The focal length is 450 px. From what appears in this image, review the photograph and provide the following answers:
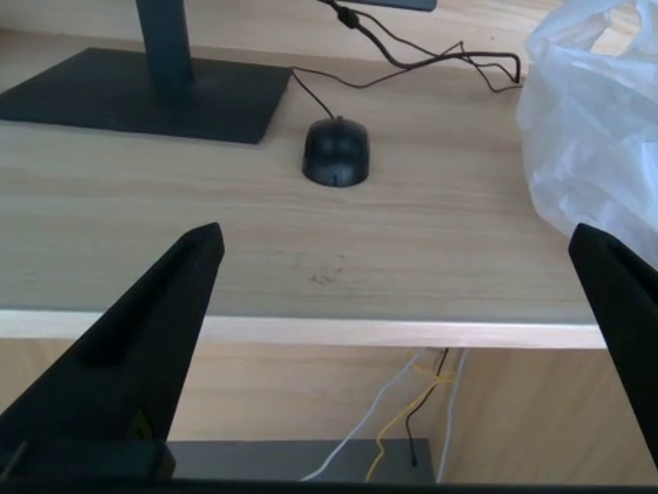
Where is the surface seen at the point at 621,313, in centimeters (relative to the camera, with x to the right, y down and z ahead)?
(6.7, 1.5, 9.7)

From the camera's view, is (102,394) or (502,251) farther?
(502,251)

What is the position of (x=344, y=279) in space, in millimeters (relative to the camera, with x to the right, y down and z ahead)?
(9, 19, 257)

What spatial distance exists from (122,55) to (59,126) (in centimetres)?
16.8

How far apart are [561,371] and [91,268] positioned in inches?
21.30

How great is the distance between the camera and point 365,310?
9.32 inches

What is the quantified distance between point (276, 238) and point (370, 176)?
0.108 m

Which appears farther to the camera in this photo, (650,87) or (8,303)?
(650,87)

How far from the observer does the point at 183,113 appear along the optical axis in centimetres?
41.2

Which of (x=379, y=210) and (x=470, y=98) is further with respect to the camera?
(x=470, y=98)

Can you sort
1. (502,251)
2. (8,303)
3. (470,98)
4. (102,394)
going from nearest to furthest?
(102,394) → (8,303) → (502,251) → (470,98)

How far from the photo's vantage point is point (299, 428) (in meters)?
1.075

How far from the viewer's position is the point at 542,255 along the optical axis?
28.5 cm

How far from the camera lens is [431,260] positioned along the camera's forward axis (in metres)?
0.275

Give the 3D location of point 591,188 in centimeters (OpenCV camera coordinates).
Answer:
(15.4, -3.4, 25.3)

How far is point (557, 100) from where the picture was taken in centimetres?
28.9

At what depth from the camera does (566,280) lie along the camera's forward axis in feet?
0.873

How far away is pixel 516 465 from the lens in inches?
26.34

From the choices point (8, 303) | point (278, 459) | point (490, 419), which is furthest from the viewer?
point (278, 459)

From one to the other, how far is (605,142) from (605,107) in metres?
0.035

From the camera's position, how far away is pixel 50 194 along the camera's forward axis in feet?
1.040

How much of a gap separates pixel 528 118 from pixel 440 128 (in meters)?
0.101

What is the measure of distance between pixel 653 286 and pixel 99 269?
0.838ft
